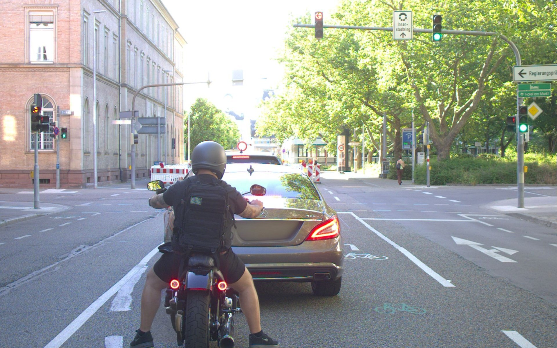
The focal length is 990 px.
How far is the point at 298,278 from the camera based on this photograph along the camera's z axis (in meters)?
9.63

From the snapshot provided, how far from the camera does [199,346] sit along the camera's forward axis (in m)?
6.80

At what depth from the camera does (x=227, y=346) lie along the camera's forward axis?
6.81 metres

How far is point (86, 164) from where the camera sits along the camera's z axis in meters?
48.4

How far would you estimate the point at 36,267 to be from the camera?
14.1m

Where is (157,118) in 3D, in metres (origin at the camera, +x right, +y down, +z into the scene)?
(-7.73, -3.35, 64.73)

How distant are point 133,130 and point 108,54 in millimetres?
7917

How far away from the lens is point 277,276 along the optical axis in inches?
379

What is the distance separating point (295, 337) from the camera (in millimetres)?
8429

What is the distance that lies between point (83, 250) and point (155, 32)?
5589cm

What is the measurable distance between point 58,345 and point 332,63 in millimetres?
67208

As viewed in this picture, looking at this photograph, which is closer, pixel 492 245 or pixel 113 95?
pixel 492 245

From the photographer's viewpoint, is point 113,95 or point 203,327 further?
point 113,95

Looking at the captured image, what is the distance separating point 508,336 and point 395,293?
2.61 meters

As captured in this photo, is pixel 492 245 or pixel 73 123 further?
pixel 73 123

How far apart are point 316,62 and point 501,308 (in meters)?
68.2

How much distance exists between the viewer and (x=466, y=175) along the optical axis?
54.1m

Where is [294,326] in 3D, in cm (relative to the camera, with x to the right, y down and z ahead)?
(16, 139, 892)

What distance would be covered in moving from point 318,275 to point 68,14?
40845mm

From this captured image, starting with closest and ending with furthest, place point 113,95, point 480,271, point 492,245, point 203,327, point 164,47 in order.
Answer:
point 203,327 → point 480,271 → point 492,245 → point 113,95 → point 164,47

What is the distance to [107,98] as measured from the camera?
53.3m

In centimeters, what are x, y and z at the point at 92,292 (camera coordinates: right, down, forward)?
(-211, 139, 1136)

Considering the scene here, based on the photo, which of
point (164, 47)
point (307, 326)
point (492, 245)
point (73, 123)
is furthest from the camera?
point (164, 47)
